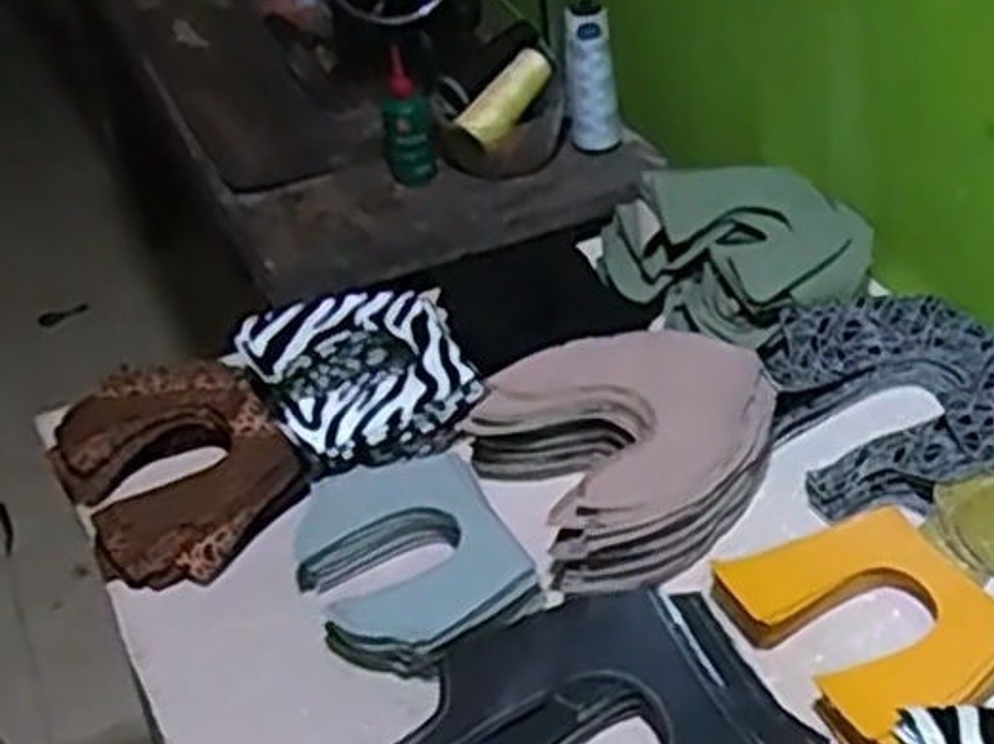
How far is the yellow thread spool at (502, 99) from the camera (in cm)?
114.4
